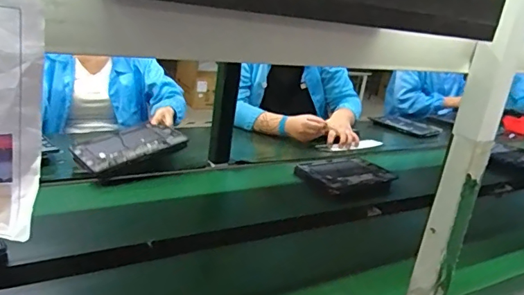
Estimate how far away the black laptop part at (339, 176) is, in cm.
127.7
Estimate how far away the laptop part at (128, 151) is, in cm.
109.4
